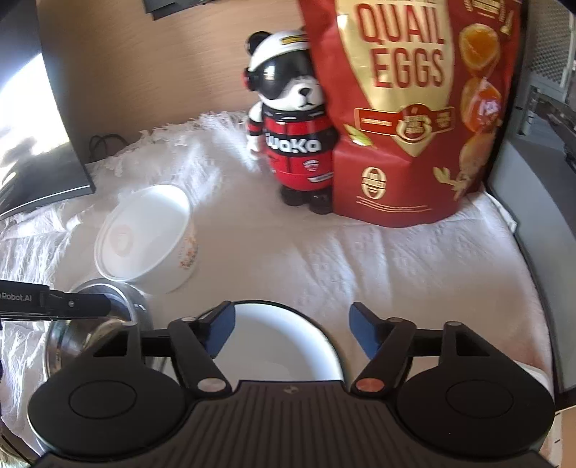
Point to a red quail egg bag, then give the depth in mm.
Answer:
[418,108], 212 mm

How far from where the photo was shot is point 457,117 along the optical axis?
22.8 cm

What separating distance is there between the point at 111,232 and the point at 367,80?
1.193ft

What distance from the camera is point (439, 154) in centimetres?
25.1

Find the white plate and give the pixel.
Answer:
(284, 346)

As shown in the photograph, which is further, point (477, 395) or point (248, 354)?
point (248, 354)

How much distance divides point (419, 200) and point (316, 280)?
16.1cm

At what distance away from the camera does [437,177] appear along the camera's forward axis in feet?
0.898

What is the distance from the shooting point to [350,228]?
35.6 cm

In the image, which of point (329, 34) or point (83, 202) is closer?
point (329, 34)

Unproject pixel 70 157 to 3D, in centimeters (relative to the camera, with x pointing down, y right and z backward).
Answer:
(-13.6, -35.3, -30.5)

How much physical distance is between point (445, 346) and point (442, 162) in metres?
0.259

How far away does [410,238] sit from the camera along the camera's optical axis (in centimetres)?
33.3

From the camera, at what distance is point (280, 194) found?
1.337 feet

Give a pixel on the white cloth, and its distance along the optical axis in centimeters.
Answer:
(378, 266), 31.3 centimeters

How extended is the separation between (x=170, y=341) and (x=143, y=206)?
1.075ft

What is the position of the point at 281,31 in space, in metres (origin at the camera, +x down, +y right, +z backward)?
(-0.213, -0.009, -0.209)

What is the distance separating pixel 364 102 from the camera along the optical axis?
22.4 cm

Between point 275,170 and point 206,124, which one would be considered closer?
point 275,170

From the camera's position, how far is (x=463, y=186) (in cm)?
30.2
